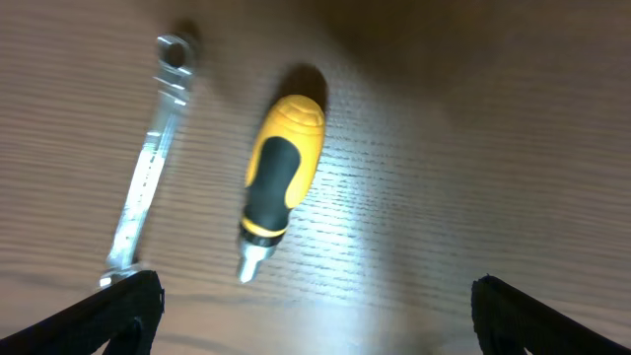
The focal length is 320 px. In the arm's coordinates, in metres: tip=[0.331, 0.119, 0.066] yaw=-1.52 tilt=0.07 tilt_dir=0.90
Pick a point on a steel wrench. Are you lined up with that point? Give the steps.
Steel wrench: at (149, 168)
Going straight down, the gripper lands at: (324, 180)
Error right in the picture ≈ -0.093 m
Error up in the picture ≈ 0.006 m
Picture right, in the arm's axes = (cos(yaw), sin(yaw)) = (cos(-1.52), sin(-1.52)) = (0.051, -0.999)
Picture up, in the arm's axes = (-sin(yaw), cos(yaw)) = (0.999, 0.051)
Move = error right * picture right + error up * picture up = -0.093 * (0.051, -0.999) + 0.006 * (0.999, 0.051) = (0.001, 0.093) m
Target = tip + move = (0.331, 0.119) + (0.001, 0.093) = (0.332, 0.212) m
Distance to move = sqrt(0.001^2 + 0.093^2) = 0.093 m
Lined up (within 0.02 m)? 0.093 >= 0.02, so no
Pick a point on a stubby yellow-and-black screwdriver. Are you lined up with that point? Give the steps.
Stubby yellow-and-black screwdriver: at (280, 168)
Going straight down, the gripper lands at: (324, 180)
Error right in the picture ≈ -0.018 m
Error up in the picture ≈ 0.018 m
Picture right, in the arm's axes = (cos(yaw), sin(yaw)) = (cos(-1.52), sin(-1.52)) = (0.051, -0.999)
Picture up, in the arm's axes = (-sin(yaw), cos(yaw)) = (0.999, 0.051)
Move = error right * picture right + error up * picture up = -0.018 * (0.051, -0.999) + 0.018 * (0.999, 0.051) = (0.017, 0.019) m
Target = tip + move = (0.331, 0.119) + (0.017, 0.019) = (0.348, 0.138) m
Distance to move = sqrt(0.017^2 + 0.019^2) = 0.025 m
Lined up (within 0.02 m)? 0.025 >= 0.02, so no
